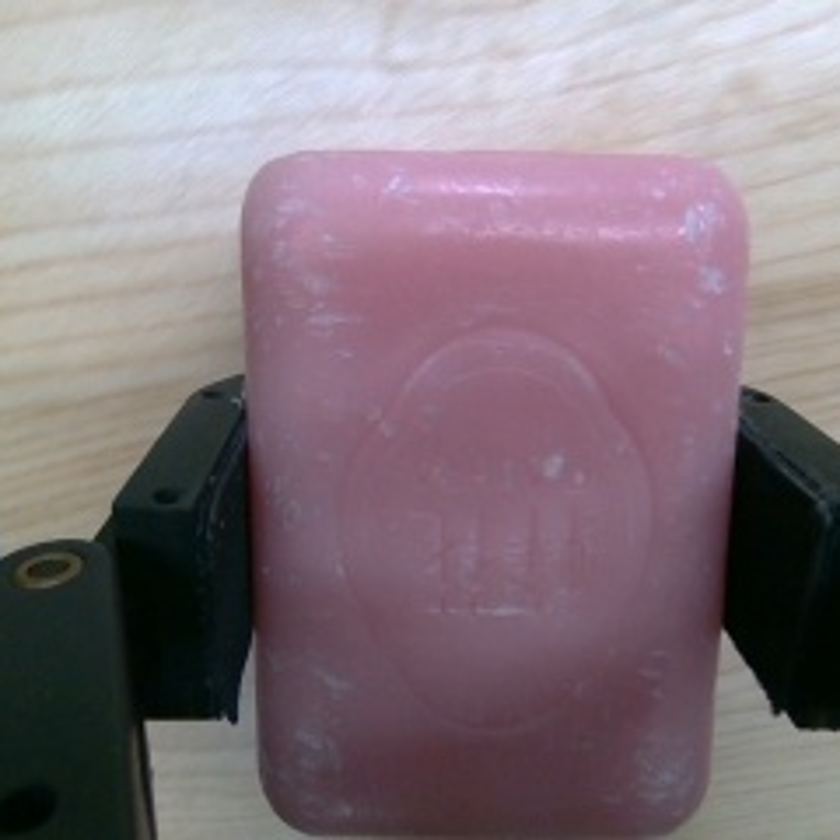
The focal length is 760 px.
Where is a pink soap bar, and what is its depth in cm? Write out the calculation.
Pixel: (495, 295)
Endpoints: (253, 495), (726, 495)
Size in the image = 726 - 253 = 473 px
Physical size ≈ 5.2 cm
Depth = focal length * physical size / size in the image = 760 * 5.2 / 473 = 8.4 cm
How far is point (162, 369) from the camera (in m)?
0.114
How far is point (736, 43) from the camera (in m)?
0.104
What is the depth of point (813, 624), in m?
0.074
